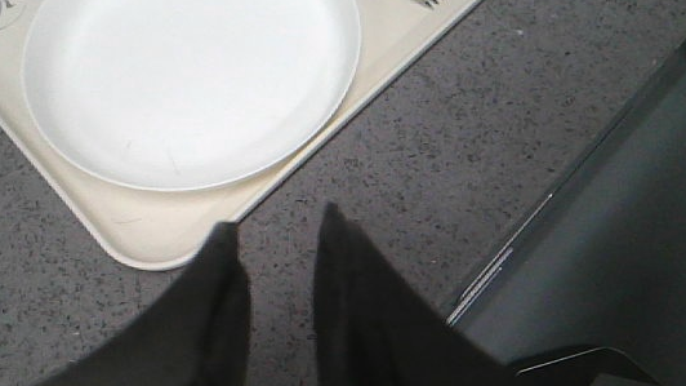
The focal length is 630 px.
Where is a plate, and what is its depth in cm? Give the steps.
Location: (190, 53)
Opposite edges: (23, 74), (360, 32)
Span in pixels = √((360 - 23)² + (74 - 32)²) = 340 px
Real span ≈ 18.3 cm
Depth = focal length × real span / span in pixels = 630 × 18.3 / 340 = 33.9 cm
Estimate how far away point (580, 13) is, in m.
0.355
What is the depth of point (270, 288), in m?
0.291
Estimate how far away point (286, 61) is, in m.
0.349
